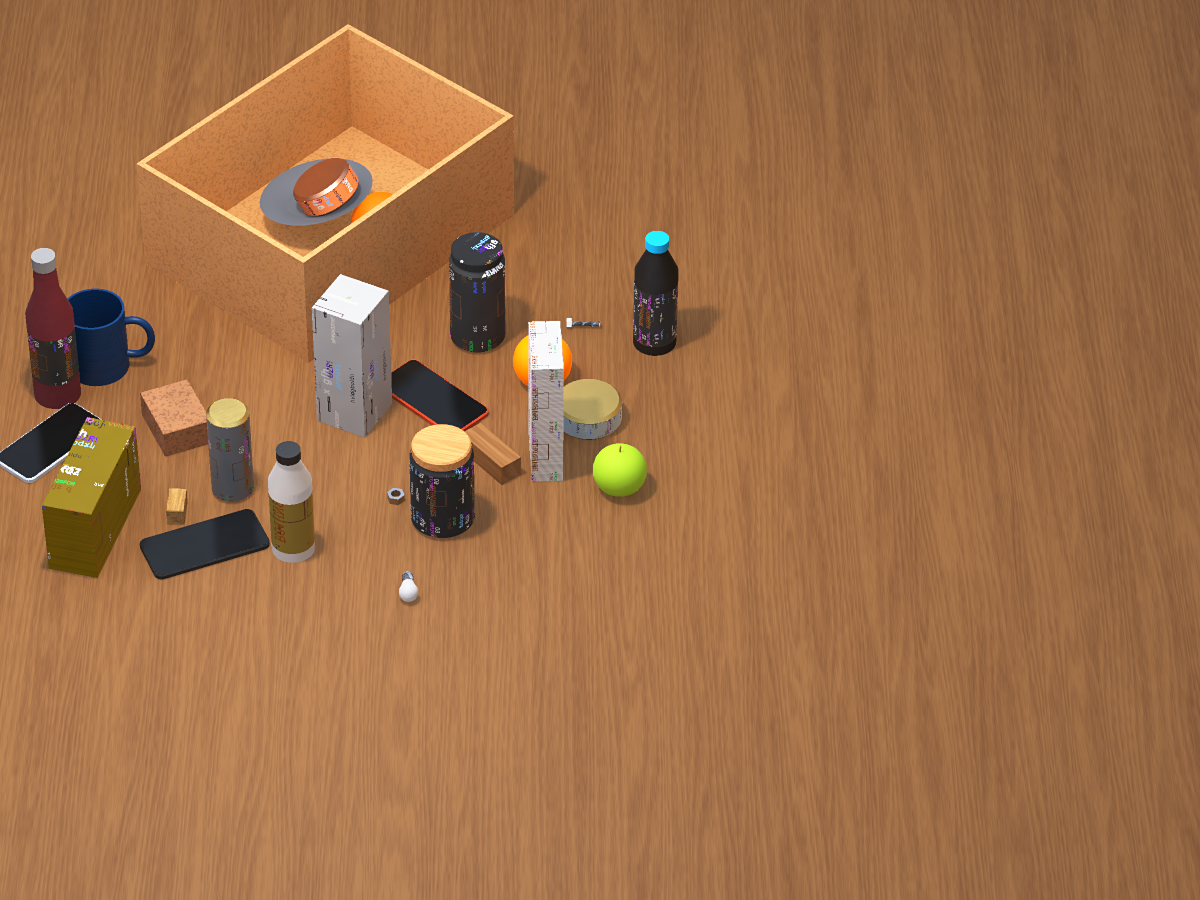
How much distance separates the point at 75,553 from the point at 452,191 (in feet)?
2.470

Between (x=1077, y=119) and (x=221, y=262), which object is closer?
(x=221, y=262)

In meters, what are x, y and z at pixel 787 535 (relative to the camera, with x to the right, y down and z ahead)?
(0.232, 0.106, 5.090)

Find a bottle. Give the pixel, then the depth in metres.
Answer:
[291,505], 4.978 metres

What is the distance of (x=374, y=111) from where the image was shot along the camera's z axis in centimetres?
561.5

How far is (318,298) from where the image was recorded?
5262 millimetres

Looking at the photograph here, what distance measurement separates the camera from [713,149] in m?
5.645

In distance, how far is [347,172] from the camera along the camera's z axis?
541.9 cm

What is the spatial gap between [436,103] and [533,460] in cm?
62.6

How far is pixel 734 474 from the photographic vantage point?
16.960 feet

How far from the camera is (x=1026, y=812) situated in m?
4.757

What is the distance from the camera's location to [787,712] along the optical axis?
15.976 ft

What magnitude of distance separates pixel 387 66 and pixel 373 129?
0.420ft

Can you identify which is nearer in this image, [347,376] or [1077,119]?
[347,376]

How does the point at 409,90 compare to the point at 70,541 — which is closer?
the point at 70,541

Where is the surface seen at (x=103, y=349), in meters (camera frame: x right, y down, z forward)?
(-0.633, -0.128, 5.237)

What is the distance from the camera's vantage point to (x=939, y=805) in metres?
4.764

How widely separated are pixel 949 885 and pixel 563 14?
1694mm
